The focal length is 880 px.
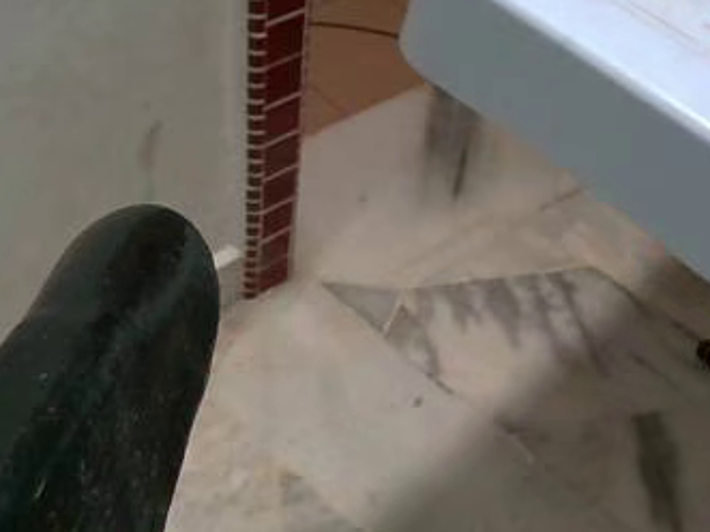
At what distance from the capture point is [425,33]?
28.2 centimetres

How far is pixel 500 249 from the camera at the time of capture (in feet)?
3.800

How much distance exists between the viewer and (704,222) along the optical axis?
234 millimetres

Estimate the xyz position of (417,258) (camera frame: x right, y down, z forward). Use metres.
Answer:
(0.082, -0.010, 1.132)

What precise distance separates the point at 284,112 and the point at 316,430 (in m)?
0.343

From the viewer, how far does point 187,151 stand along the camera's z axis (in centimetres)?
86.7

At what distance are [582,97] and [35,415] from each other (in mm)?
211

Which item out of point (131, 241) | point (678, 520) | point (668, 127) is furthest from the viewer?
point (678, 520)

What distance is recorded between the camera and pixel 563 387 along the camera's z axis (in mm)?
1024

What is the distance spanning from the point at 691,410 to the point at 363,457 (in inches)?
15.84

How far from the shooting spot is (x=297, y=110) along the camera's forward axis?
896 mm

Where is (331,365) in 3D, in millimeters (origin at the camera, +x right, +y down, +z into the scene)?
(-26, 114, 1015)

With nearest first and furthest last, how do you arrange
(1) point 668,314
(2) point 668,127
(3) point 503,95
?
(2) point 668,127, (3) point 503,95, (1) point 668,314

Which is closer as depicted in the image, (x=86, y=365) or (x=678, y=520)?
(x=86, y=365)

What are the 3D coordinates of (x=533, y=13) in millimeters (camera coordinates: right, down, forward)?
(52, -74, 248)

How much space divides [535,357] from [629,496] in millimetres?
197

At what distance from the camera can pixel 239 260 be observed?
1.018m

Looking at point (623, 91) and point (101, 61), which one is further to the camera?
point (101, 61)

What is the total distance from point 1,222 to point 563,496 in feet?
2.039

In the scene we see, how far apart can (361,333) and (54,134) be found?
439mm

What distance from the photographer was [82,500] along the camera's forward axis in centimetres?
6.7

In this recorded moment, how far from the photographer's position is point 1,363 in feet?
0.231

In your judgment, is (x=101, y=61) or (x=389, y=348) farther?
(x=389, y=348)
